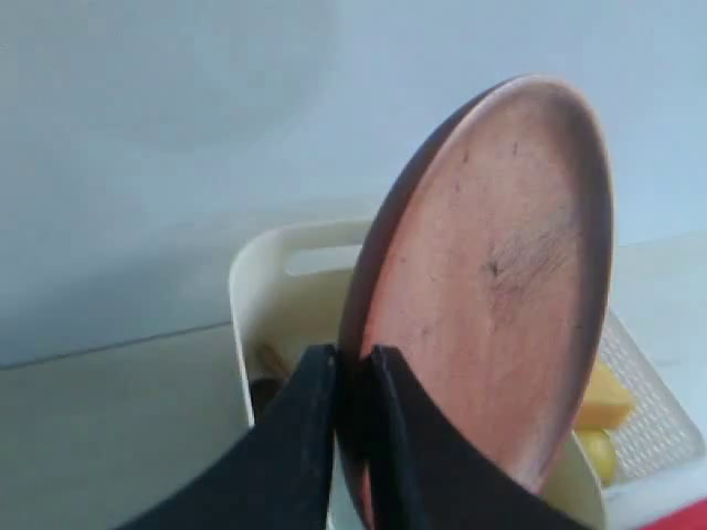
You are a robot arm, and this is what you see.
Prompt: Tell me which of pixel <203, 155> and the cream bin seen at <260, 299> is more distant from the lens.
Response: I'd go with the cream bin seen at <260, 299>.

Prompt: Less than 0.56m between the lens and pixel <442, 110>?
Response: Yes.

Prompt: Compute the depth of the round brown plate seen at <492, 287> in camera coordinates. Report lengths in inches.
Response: About 6.9in.

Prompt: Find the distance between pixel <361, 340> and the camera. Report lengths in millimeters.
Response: Its depth is about 109mm.

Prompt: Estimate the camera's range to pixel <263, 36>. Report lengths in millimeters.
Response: Its depth is about 293mm.

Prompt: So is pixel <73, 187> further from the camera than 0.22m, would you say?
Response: Yes.

